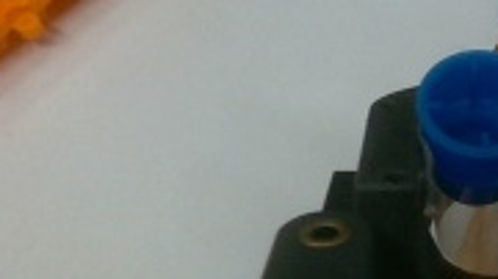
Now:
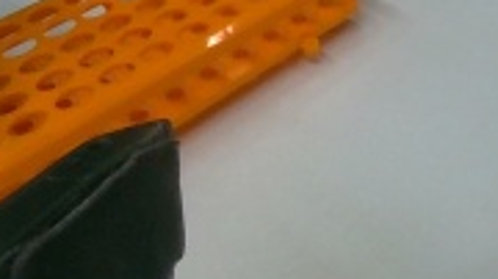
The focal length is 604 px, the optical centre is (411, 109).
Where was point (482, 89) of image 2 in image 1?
[261, 53]
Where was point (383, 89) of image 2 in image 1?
[132, 70]
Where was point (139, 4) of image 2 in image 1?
out of view
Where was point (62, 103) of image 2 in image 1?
out of view
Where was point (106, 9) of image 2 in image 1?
out of view
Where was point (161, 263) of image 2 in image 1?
on the gripper
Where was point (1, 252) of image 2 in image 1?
on the gripper
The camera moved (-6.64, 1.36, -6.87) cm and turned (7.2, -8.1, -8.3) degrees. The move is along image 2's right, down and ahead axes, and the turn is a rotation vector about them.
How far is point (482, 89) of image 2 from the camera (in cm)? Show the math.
Match in image 1: (261, 53)
Lens distortion: small
Corrected for the turn = (261, 53) rotated by (-7.2, 8.1, 8.3) degrees = (353, 115)
Parallax in x = 353 − 482 = -129 px
Pixels from centre = 353 − 411 = -58 px
Depth = (focal length × move right − pixels from centre × move ahead) / parallax = (604 × (-6.64) − (-58) × (-6.87)) / (-129) = (-4010.56 − 398.46) / (-129) = -4409.02 / (-129) = 34.2 cm
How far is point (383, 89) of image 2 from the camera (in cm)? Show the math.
Match in image 1: (132, 70)
Lens distortion: small
Corrected for the turn = (132, 70) rotated by (-7.2, 8.1, 8.3) degrees = (233, 114)
Parallax in x = 233 − 383 = -150 px
Pixels from centre = 233 − 411 = -178 px
Depth = (focal length × move right − pixels from centre × move ahead) / parallax = (604 × (-6.64) − (-178) × (-6.87)) / (-150) = (-4010.56 − 1222.86) / (-150) = -5233.42 / (-150) = 34.9 cm
